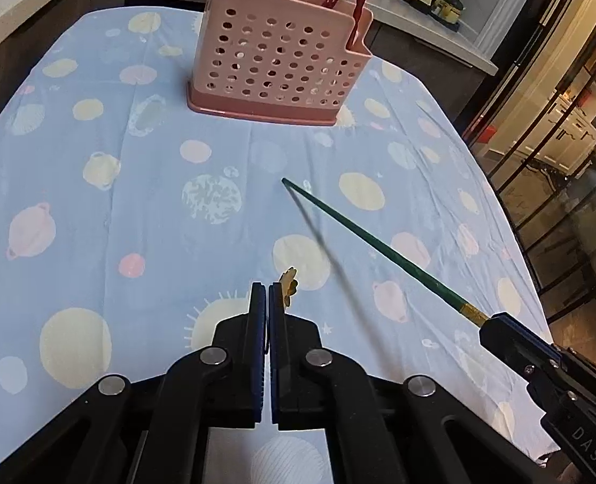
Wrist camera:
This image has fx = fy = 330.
- Given 26 centimeters, is the surface at (123, 280) nearer the camera than that?
a) Yes b) No
- a) Yes
- Report the depth value at the surface at (243, 111).
a) 15.7 centimeters b) 70.5 centimeters c) 33.3 centimeters
- c) 33.3 centimeters
- How far is the surface at (522, 119) from the surface at (180, 181)?
a) 543.9 centimeters b) 1144.4 centimeters c) 258.5 centimeters
- c) 258.5 centimeters
- Where along the depth axis is the surface at (329, 319), counting from the camera?
a) 24.9 centimeters b) 15.1 centimeters
- a) 24.9 centimeters
